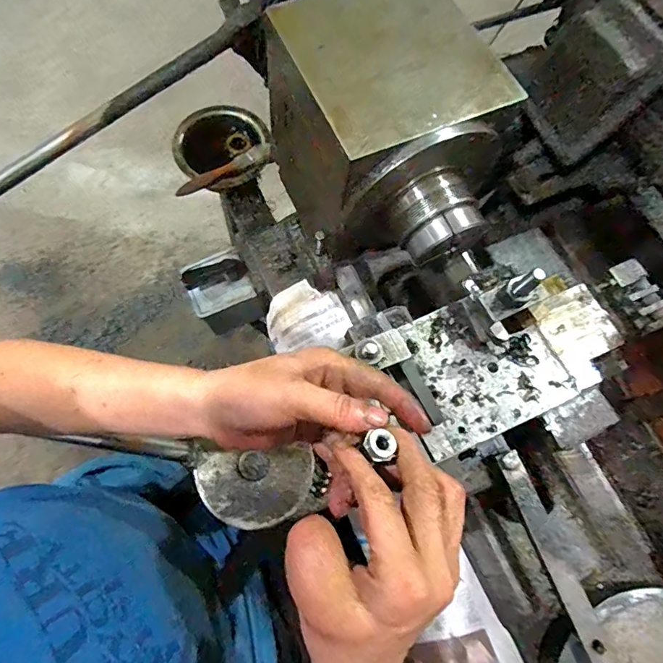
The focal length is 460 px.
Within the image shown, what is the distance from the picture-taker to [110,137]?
1484 mm

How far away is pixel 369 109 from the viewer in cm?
35.5

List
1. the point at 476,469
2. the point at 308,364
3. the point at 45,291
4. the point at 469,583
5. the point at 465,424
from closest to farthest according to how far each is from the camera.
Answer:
the point at 308,364 → the point at 465,424 → the point at 476,469 → the point at 469,583 → the point at 45,291

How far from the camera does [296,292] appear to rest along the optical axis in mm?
606

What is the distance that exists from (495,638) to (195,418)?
40.1 cm

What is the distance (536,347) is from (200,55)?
0.440m

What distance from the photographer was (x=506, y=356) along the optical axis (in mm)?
404

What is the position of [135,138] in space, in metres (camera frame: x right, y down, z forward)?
(-0.687, -0.676, 1.521)

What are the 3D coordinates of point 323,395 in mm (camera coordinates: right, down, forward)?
(-6, 36, 264)

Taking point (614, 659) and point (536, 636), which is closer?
point (614, 659)

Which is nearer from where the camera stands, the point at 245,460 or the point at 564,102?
the point at 245,460

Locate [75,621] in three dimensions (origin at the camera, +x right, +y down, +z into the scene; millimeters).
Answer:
(-138, 156, 240)

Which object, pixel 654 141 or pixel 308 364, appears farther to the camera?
pixel 654 141

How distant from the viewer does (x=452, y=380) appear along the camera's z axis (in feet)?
1.291

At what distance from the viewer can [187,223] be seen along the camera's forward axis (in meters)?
1.485

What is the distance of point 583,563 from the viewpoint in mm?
452

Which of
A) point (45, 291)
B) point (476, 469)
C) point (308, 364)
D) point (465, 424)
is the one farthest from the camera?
point (45, 291)

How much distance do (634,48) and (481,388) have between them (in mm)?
358

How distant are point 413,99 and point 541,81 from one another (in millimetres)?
256

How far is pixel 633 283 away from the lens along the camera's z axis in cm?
45.5

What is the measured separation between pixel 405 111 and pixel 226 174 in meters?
0.320

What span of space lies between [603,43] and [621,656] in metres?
0.543

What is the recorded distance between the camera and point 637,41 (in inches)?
17.77
